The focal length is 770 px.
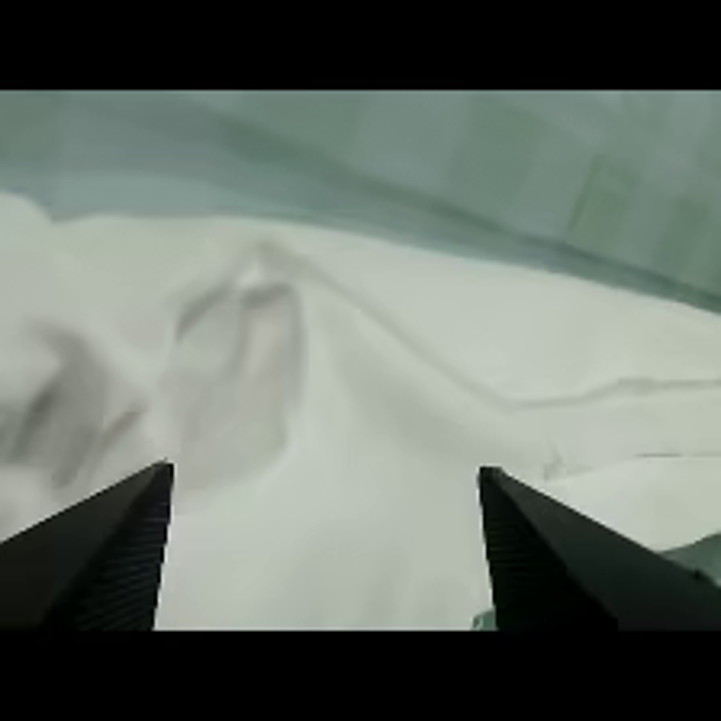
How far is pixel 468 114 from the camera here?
0.796 ft

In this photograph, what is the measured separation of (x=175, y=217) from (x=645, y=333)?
0.932ft

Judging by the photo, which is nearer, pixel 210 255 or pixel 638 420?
pixel 210 255

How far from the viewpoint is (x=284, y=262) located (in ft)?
0.721

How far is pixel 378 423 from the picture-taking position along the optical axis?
280mm

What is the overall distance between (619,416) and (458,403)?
0.489 ft

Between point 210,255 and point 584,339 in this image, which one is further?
point 584,339

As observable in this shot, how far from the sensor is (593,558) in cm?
8.5

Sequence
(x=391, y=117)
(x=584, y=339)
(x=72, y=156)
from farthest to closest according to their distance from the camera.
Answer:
1. (x=584, y=339)
2. (x=391, y=117)
3. (x=72, y=156)

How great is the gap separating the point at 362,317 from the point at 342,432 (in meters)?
0.044

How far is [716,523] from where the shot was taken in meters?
0.609

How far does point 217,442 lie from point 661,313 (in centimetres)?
26.5

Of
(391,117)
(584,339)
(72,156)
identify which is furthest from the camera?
(584,339)

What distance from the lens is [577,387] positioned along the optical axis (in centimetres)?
37.0

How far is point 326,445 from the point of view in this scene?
0.267 metres

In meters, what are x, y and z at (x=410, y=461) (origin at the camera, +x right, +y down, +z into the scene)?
(0.029, 0.035, 0.304)

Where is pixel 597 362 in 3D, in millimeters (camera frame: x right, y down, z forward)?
(126, -5, 372)

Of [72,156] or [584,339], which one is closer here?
[72,156]

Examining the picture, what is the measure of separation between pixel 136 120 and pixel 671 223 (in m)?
0.277

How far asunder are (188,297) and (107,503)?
112 millimetres

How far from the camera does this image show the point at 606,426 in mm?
409

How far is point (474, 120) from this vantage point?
9.68 inches

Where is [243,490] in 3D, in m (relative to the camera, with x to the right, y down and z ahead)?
(-0.030, 0.038, 0.250)
